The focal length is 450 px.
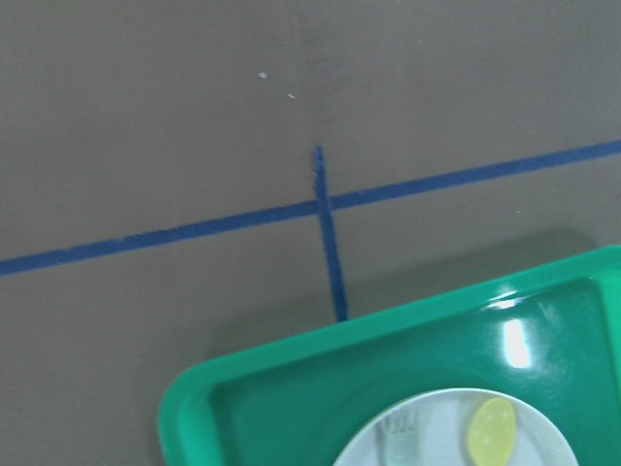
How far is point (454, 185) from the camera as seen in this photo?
310mm

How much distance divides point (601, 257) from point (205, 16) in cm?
29.8

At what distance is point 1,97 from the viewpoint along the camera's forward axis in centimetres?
27.9

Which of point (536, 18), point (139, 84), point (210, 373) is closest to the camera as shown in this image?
point (210, 373)

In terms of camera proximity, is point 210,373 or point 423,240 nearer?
point 210,373

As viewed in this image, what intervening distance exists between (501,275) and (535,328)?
45 mm

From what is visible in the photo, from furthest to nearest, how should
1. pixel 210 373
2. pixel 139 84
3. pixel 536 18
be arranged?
pixel 536 18 > pixel 139 84 > pixel 210 373

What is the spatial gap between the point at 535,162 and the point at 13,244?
1.150 ft

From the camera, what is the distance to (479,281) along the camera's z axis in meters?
0.315

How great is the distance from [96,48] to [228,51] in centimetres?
8.2

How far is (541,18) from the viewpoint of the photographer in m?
0.312

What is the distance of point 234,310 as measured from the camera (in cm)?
29.8

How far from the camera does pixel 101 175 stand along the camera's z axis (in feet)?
0.941

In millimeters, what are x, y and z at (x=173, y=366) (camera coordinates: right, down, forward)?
(-90, 86, 296)

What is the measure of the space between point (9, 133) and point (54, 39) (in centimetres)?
6.5

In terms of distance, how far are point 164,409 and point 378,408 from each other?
14.0 centimetres

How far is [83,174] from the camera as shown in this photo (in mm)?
286

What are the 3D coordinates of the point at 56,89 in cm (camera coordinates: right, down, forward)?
(-15.9, -9.1, 28.2)

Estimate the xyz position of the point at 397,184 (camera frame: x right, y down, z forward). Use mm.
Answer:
(59, -34, 306)

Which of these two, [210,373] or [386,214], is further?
[386,214]

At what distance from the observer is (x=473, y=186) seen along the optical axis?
31.2cm

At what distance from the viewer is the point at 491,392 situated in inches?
11.76

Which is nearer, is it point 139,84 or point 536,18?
point 139,84
